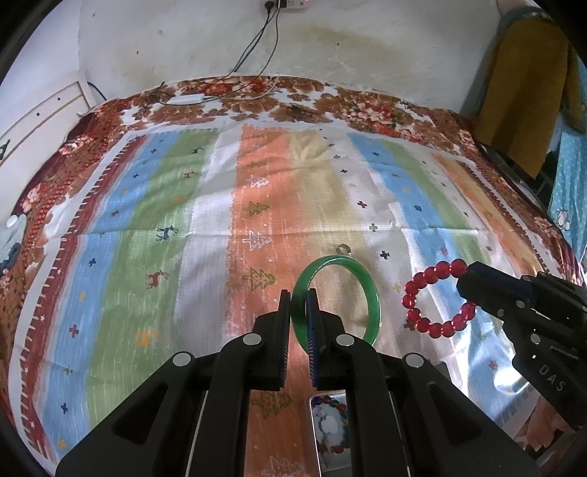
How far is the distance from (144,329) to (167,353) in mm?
44

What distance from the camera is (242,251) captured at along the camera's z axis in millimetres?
307

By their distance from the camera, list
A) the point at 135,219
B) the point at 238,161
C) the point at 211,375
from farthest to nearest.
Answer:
1. the point at 238,161
2. the point at 135,219
3. the point at 211,375

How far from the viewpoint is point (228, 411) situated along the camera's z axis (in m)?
0.045

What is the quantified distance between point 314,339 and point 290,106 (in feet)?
2.620

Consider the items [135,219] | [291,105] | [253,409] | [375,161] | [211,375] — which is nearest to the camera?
[211,375]

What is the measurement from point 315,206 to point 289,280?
0.499ft

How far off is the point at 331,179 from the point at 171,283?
35.1 centimetres

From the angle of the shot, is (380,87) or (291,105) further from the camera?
(380,87)

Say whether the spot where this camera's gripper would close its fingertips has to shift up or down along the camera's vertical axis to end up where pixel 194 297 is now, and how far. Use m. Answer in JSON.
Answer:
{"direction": "down", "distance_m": 0.031}

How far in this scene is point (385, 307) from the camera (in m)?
0.278

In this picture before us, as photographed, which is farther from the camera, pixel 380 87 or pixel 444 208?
pixel 380 87

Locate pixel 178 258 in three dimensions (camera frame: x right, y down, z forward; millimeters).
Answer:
(-164, 22, 279)

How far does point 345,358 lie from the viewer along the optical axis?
0.231 ft

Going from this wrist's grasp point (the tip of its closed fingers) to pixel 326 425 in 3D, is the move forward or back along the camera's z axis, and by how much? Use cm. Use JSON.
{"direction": "forward", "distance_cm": 4.2}

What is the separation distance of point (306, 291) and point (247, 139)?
1.641 ft

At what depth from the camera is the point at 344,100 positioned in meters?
0.766

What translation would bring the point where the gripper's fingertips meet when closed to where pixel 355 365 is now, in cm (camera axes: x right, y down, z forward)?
(1.9, 0.5, -6.7)

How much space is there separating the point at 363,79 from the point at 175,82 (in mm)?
846

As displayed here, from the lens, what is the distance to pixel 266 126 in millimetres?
582

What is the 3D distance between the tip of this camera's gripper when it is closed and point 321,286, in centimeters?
16.2

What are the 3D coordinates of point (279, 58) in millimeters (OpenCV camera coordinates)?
(-78, -768, 711)

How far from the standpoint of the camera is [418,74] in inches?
30.27

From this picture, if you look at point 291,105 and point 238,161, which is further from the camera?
point 291,105

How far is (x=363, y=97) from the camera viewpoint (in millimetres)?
805

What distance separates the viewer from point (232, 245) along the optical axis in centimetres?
31.1

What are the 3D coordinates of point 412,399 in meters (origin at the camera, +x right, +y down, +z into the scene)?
(0.034, 0.046, 0.048)
